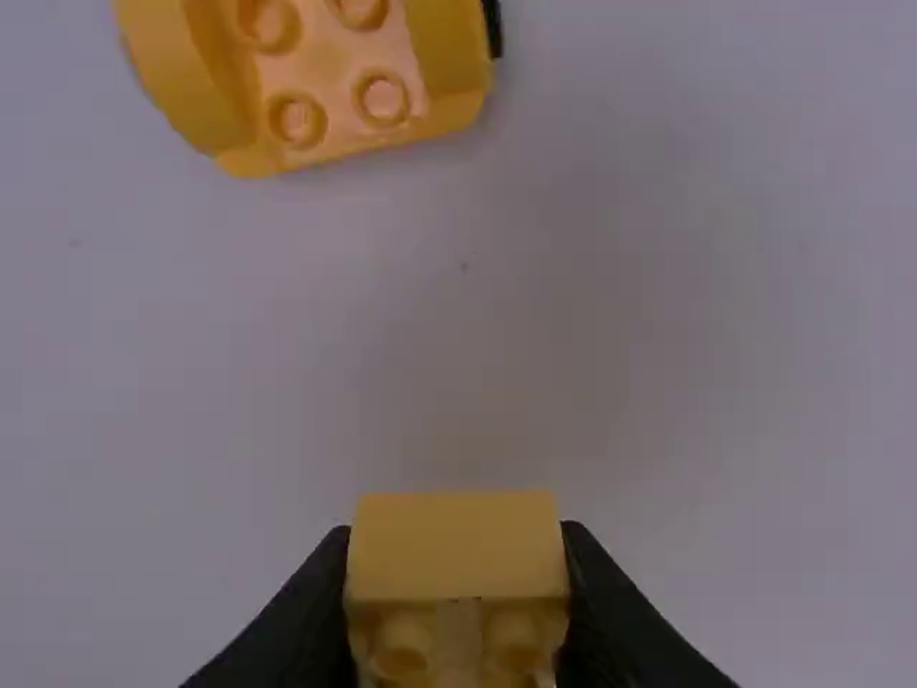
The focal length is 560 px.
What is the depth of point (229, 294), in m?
0.13
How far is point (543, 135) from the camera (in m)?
0.12
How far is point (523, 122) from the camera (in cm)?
11.5
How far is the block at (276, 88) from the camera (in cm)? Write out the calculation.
Physical size ≈ 5.5 cm
Edge pixels: (145, 88), (489, 88)
Apparent size = 489 - 145 = 344 px
Distance = focal length * physical size / apparent size = 560 * 5.5 / 344 = 9.0 cm
